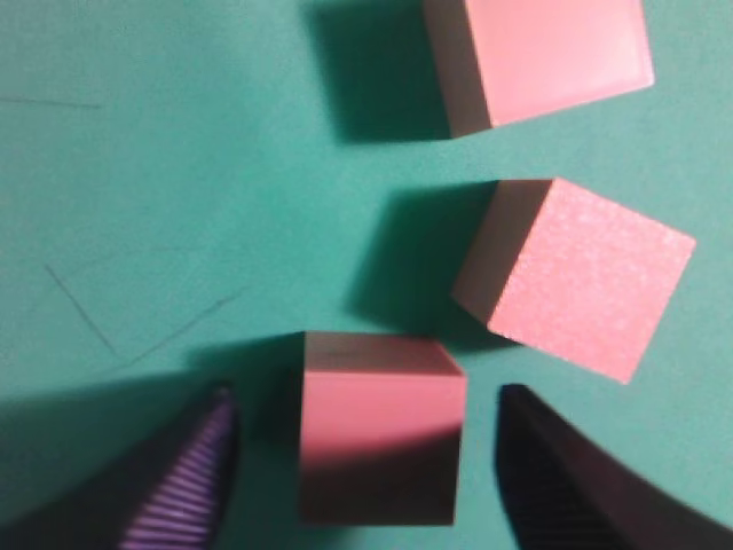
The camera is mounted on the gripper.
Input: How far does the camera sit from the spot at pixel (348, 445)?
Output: ~11 centimetres.
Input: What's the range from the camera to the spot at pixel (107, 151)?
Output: ~12 centimetres.
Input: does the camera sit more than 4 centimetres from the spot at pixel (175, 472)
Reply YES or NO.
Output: YES.
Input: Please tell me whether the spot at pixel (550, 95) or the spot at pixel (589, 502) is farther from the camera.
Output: The spot at pixel (550, 95).
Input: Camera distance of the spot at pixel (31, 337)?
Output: ~13 centimetres.
